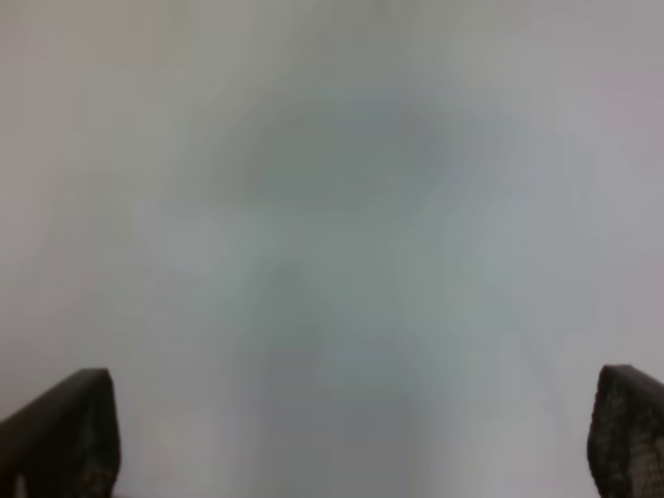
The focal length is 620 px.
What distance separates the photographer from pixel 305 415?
33.9cm

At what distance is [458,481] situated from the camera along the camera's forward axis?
0.323 m

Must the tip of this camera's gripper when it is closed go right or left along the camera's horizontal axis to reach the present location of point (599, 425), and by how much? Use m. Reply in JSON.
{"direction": "right", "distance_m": 0.046}

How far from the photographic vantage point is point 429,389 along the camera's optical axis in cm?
34.1

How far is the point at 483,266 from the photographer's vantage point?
1.206 feet

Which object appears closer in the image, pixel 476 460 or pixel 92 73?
pixel 476 460

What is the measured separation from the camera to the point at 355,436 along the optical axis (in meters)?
0.334

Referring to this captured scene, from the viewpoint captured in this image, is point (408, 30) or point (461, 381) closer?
point (461, 381)

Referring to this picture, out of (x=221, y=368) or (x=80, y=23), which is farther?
(x=80, y=23)

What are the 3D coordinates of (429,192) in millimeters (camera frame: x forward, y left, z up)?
(387, -62, 38)

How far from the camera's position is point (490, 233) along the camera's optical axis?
0.375 metres

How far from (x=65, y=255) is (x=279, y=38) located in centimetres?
20.3

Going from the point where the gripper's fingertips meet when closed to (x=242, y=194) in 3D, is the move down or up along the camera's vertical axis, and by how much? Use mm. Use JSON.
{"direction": "up", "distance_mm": 67}

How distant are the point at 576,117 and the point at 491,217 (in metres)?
0.091

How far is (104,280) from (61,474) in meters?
0.292

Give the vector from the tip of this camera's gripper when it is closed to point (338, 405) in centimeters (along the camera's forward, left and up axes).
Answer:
(22.0, 0.0, -5.2)

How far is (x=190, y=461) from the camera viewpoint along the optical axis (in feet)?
1.089

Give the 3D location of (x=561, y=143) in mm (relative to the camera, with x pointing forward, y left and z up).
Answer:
(397, -146, 69)

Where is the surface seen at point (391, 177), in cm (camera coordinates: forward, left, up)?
(39.2, -3.9, 4.7)

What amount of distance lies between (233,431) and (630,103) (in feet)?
1.044

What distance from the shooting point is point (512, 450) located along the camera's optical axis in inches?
12.89

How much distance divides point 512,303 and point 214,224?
0.601 feet

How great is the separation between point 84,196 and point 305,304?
15.8 centimetres

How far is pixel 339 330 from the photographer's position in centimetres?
35.6

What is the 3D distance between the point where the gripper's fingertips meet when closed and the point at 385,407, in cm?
22.7
